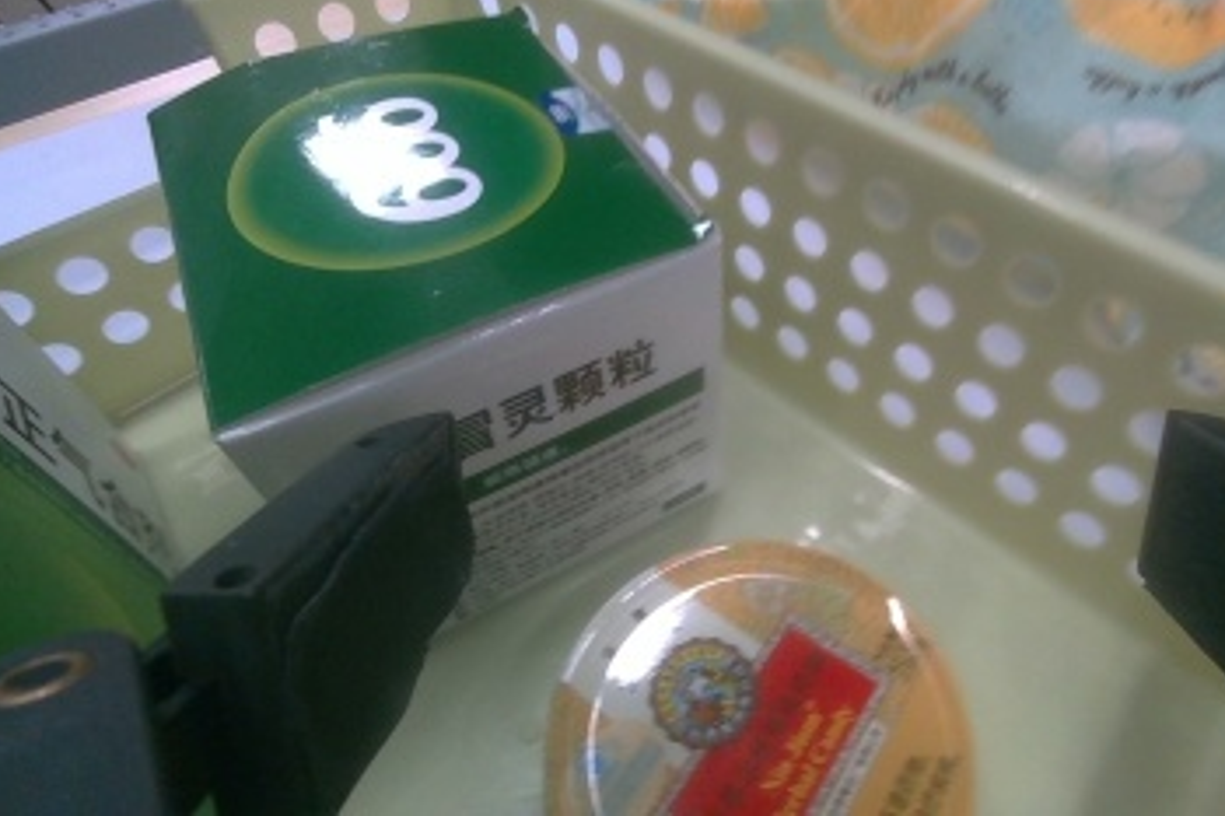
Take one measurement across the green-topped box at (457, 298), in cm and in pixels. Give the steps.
Actual size ~ 11.2 cm
Opposite edges: (404, 33), (515, 586)
Size in pixels = sqrt((515 - 404)**2 + (586 - 33)**2) = 564 px
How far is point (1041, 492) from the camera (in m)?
0.154
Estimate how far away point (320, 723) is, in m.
0.063
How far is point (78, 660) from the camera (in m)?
0.056
